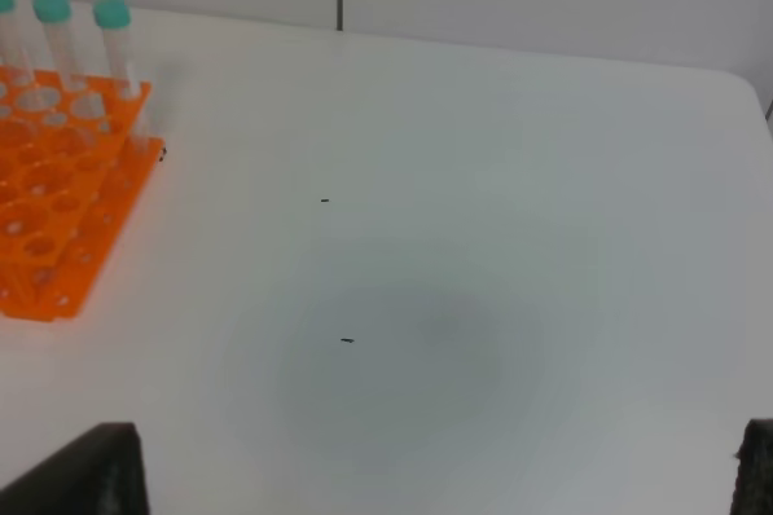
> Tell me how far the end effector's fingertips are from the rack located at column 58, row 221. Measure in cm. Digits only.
39.1
